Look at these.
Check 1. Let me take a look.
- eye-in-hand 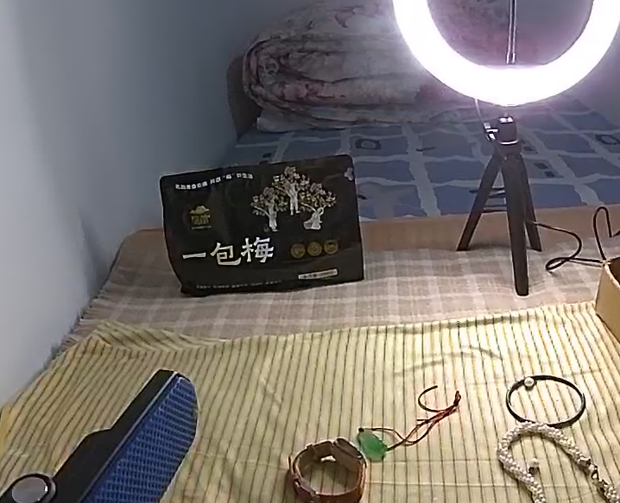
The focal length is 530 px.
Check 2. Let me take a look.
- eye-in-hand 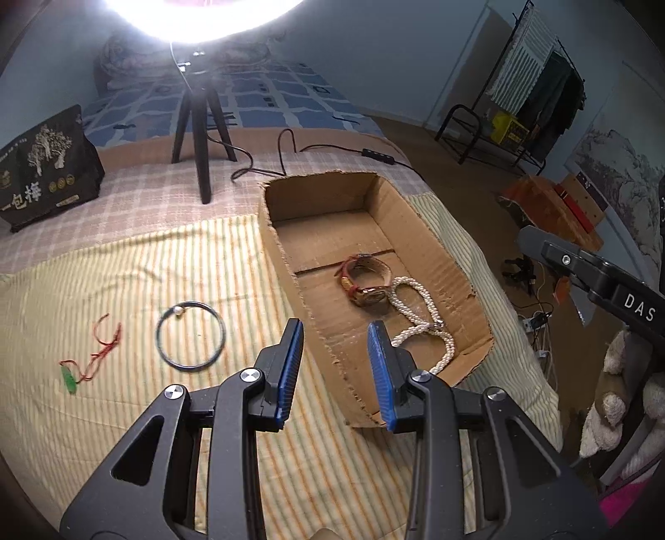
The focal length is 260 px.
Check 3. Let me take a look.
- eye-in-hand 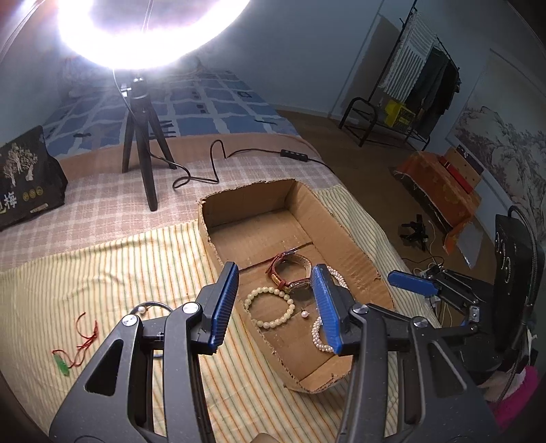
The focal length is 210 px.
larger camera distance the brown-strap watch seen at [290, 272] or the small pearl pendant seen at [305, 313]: brown-strap watch
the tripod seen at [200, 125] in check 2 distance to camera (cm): 25.8
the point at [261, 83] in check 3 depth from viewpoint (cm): 144.7
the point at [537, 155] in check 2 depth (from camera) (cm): 173.5
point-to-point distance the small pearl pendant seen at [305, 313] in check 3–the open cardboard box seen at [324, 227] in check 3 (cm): 13.3
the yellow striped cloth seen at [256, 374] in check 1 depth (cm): 50.8
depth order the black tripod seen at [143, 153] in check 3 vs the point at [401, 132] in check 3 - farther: point at [401, 132] in check 3
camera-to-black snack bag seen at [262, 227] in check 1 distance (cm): 63.2
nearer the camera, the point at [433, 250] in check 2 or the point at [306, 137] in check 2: point at [433, 250] in check 2
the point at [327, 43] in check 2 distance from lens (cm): 112.2
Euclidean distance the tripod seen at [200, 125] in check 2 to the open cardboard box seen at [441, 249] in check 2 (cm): 33.4
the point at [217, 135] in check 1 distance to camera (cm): 123.1
